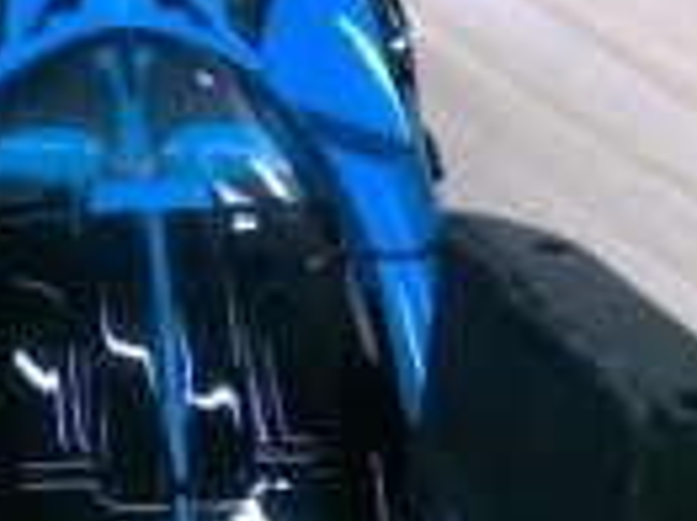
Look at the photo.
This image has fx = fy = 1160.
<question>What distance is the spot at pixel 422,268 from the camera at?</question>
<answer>about 121 mm</answer>
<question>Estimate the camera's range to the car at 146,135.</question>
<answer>about 124 mm</answer>
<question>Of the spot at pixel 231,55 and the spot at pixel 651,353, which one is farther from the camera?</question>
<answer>the spot at pixel 231,55</answer>
